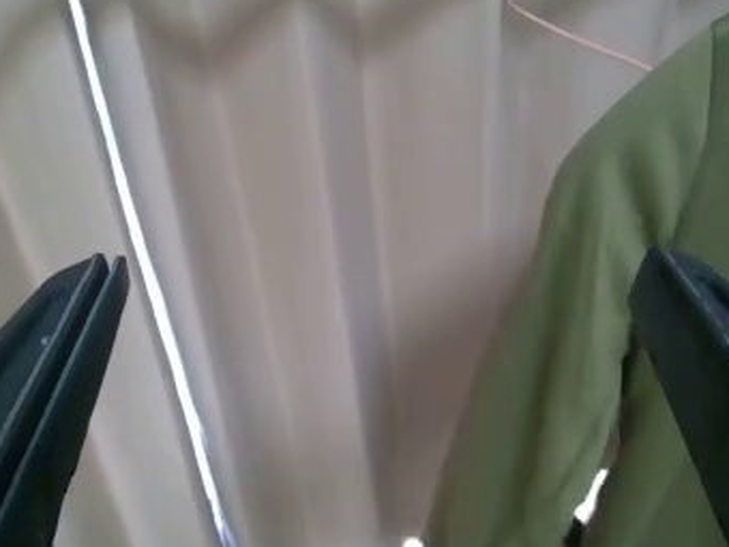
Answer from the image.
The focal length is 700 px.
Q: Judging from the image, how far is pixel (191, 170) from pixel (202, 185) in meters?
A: 0.021
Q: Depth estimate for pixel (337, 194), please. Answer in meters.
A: 0.711
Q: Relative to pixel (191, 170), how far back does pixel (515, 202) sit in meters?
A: 0.174
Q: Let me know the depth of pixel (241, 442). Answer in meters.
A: 0.801
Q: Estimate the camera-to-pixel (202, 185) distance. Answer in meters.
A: 0.645
